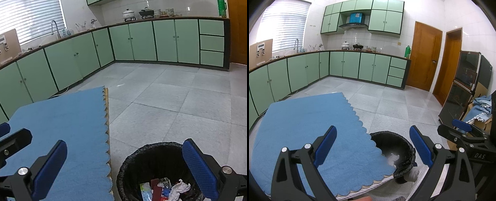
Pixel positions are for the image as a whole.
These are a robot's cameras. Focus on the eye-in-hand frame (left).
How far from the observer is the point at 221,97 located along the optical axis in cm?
124.4

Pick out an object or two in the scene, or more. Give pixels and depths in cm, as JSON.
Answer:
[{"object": "blue-green packet", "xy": [146, 194], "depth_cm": 57.7}, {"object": "black-lined trash bin", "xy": [159, 178], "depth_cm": 63.8}]

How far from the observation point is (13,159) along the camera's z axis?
1.151 feet

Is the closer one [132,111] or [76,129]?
[76,129]

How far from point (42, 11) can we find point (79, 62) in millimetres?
1242

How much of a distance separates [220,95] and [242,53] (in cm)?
137.2

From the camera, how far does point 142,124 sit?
3.872 ft

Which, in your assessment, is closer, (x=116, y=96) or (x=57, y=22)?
(x=116, y=96)

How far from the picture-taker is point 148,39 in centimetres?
221.4

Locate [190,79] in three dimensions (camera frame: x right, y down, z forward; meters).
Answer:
(0.863, -0.267, 1.687)

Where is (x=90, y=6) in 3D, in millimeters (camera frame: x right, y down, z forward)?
(-752, -2093, 2650)

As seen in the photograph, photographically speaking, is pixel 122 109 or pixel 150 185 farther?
pixel 122 109

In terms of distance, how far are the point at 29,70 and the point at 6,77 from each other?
0.332 metres

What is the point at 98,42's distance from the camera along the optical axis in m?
2.431

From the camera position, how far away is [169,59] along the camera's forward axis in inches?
85.95

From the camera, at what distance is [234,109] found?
104.1cm

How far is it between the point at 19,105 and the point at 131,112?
143.8 cm

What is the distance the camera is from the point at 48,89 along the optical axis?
6.068 feet
